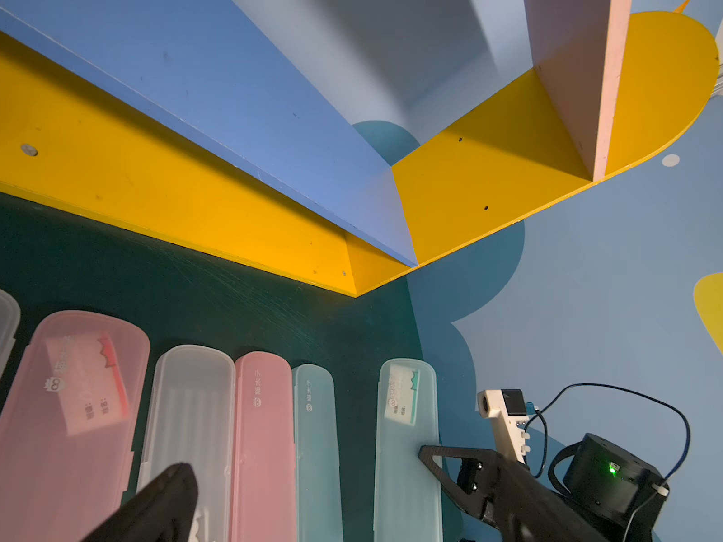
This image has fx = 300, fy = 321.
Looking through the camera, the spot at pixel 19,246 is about 22 cm away.
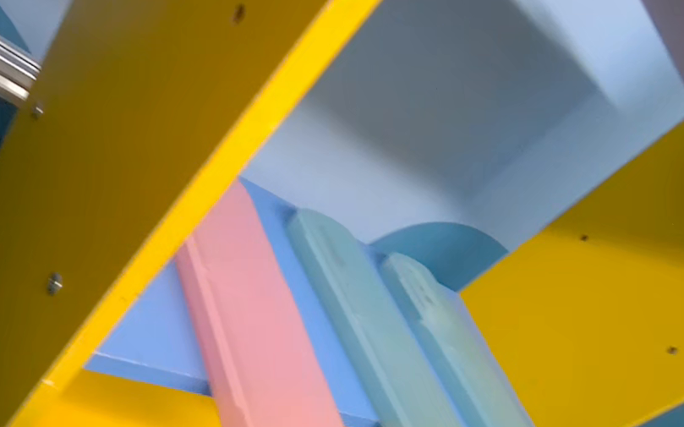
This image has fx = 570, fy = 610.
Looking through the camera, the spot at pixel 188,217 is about 19 cm away.
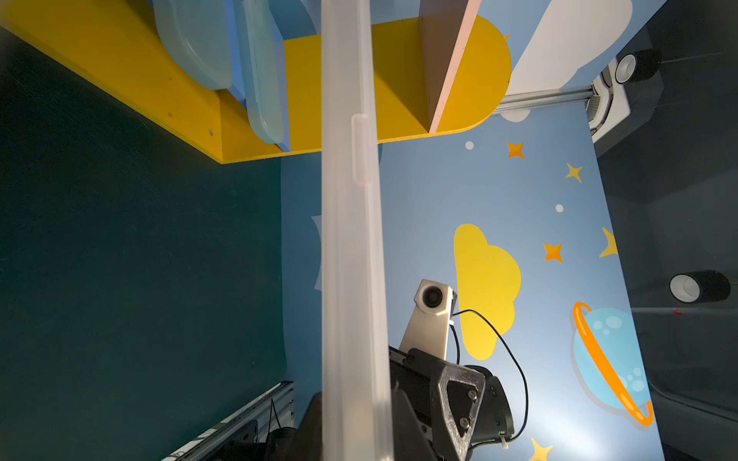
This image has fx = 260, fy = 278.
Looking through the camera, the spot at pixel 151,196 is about 34 cm away.
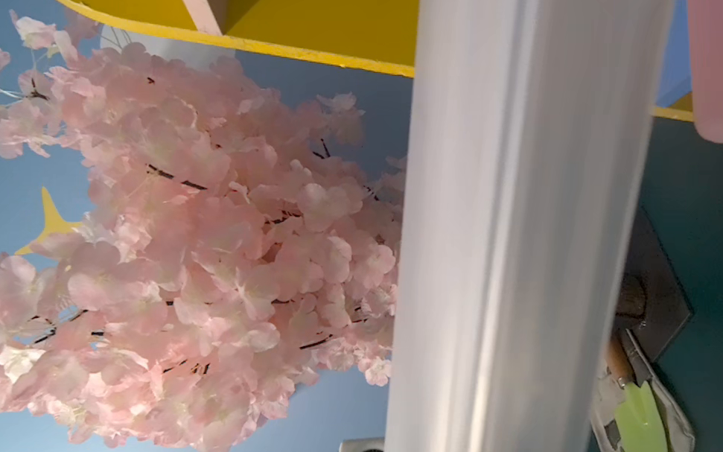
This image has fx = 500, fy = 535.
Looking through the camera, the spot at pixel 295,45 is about 28 cm away.
